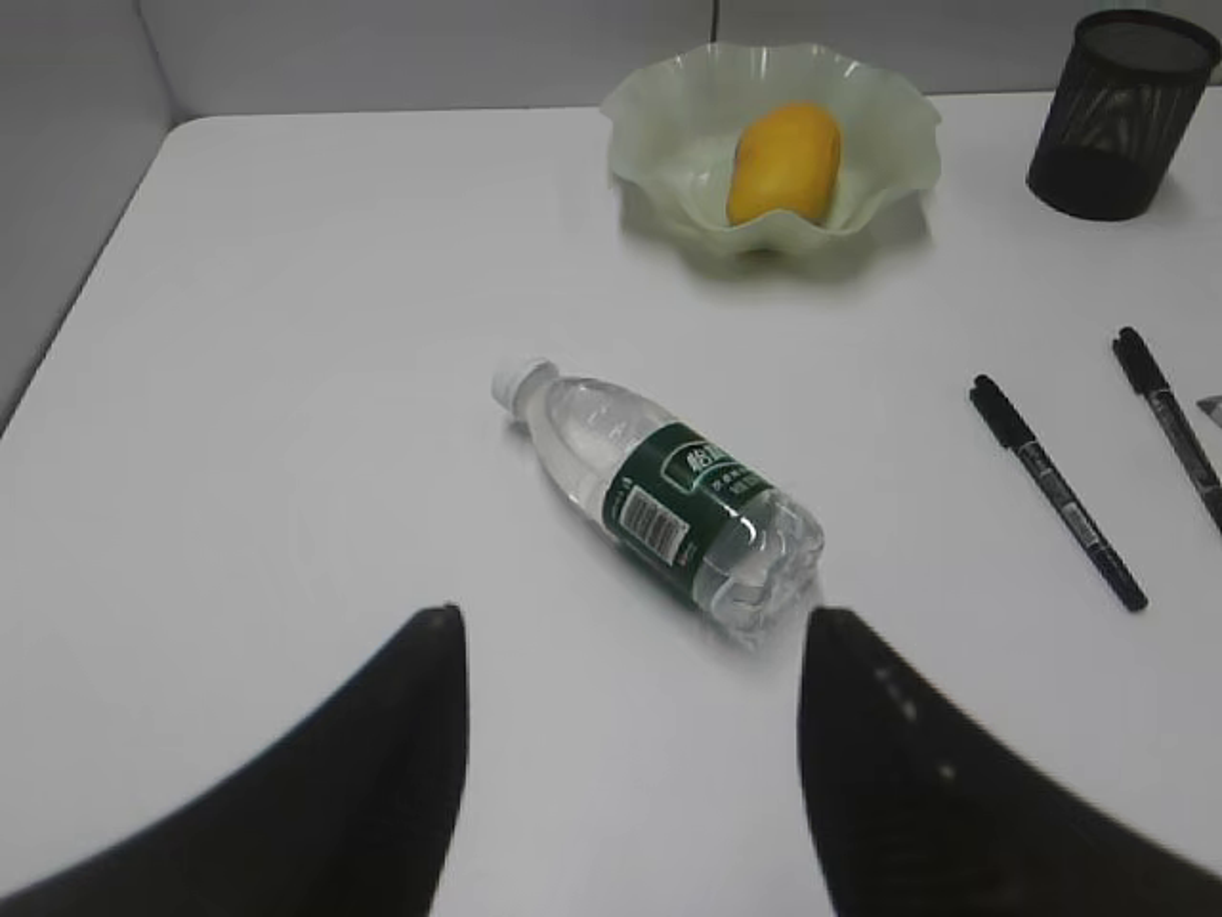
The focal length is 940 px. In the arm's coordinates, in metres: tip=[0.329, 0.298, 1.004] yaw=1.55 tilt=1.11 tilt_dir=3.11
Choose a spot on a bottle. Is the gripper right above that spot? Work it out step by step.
Bottle: pixel (659, 488)
Where the gripper would land: below the picture
Gap right in the picture: about 0.020 m
Gap up in the picture: about 0.188 m
Picture right, in the arm's axes = (cos(yaw), sin(yaw)) = (cos(1.55), sin(1.55)) = (0.021, 1.000)
Picture up, in the arm's axes = (-sin(yaw), cos(yaw)) = (-1.000, 0.021)
Move = gap right * picture right + gap up * picture up = 0.020 * (0.021, 1.000) + 0.188 * (-1.000, 0.021) = (-0.188, 0.024) m
Target = tip + move = (0.329, 0.298) + (-0.188, 0.024) = (0.141, 0.322) m
Length of the move = sqrt((-0.188)^2 + 0.024^2) = 0.190 m
Lined up (within 0.02 m)? 0.190 >= 0.02, so no
